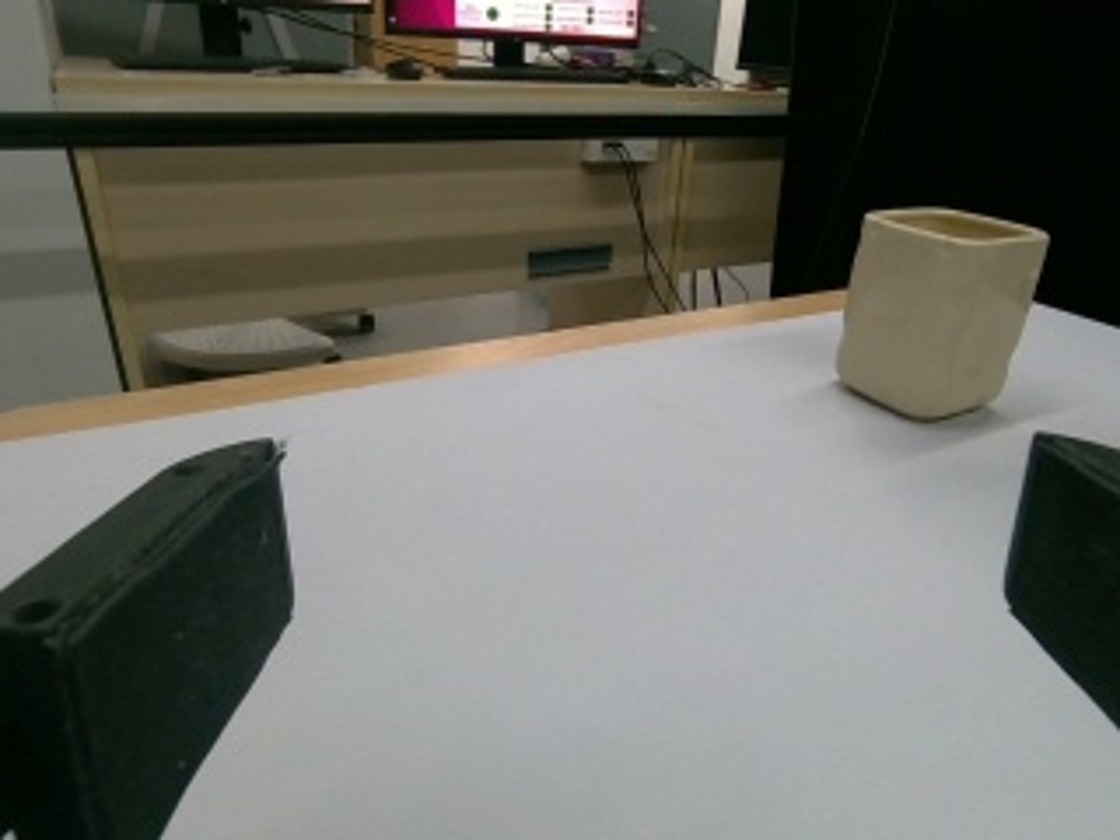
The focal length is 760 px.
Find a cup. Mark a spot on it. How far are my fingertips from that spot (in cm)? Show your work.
Where the fingertips would meet: pixel (632, 470), depth ≈ 11.4 cm
Cup: pixel (946, 271), depth ≈ 40.5 cm
Ahead = object depth - fingertip depth = 40.5 - 11.4 = 29.1 cm
Right of the fingertips ≈ 19.3 cm
Down from the fingertips ≈ -8.7 cm
Distance = √(ahead² + right² + down²) = √(29.1² + 19.3² + (-8.7)²) = 36.0 cm
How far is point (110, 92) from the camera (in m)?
1.13
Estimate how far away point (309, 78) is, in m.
1.35
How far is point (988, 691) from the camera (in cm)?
25.5
